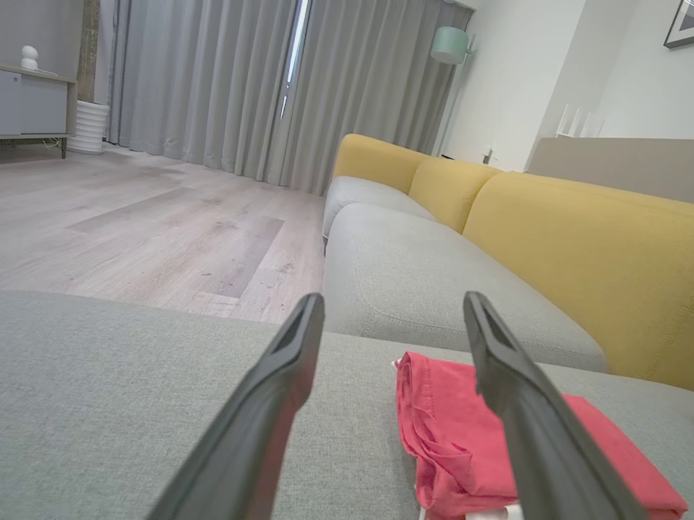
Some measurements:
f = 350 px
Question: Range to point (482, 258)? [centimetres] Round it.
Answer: 108 cm

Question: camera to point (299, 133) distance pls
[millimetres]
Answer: 3477 mm

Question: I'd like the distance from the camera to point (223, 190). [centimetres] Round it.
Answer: 274 cm

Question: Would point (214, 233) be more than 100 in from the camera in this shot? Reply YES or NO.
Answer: NO

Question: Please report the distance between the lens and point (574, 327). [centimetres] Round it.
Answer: 70 cm

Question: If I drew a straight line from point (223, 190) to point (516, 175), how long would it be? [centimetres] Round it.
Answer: 209 cm

